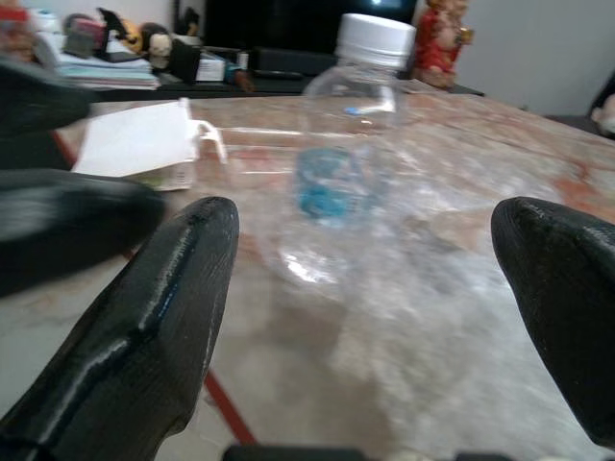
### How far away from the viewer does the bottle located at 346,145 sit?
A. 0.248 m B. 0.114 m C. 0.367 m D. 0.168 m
D.

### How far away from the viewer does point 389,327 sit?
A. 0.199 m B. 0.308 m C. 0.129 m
A.

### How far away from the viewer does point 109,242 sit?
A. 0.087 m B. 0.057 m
A.

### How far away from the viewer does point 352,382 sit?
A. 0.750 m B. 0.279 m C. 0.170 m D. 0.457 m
C.

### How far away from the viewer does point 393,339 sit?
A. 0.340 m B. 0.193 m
B.

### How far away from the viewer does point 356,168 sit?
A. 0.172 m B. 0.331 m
A.

